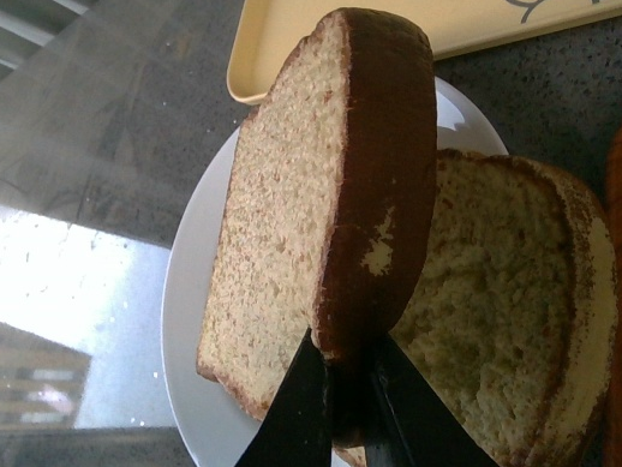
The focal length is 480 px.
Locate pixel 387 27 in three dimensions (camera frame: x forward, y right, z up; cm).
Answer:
(9.7, 1.6, 4.2)

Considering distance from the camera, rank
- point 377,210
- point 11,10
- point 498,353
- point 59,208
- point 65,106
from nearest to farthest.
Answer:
point 377,210 → point 498,353 → point 59,208 → point 65,106 → point 11,10

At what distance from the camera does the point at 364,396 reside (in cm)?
8.8

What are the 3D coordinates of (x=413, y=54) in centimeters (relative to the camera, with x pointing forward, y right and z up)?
(9.4, 2.0, 3.5)

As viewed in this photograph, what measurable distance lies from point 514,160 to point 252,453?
10.2cm

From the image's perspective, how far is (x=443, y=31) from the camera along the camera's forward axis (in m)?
0.23

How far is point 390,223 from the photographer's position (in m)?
0.08

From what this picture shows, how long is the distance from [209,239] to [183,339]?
56 mm

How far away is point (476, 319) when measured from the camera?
0.12 meters

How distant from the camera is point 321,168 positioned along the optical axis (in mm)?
96

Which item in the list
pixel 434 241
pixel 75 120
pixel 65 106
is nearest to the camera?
pixel 434 241

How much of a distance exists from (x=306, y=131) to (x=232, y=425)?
16.0 centimetres

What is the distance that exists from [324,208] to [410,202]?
0.02 metres

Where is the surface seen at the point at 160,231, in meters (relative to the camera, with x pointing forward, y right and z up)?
(0.369, -0.116, 0.002)

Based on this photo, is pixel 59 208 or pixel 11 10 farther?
pixel 11 10

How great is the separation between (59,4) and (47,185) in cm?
28.5

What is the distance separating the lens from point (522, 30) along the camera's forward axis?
7.58 inches

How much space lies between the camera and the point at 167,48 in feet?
1.52

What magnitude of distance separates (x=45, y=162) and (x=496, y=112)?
594 mm

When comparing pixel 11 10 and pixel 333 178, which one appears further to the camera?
pixel 11 10

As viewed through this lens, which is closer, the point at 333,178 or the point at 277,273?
the point at 333,178

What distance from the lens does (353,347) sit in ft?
0.28

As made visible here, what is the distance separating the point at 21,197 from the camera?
2.105 ft
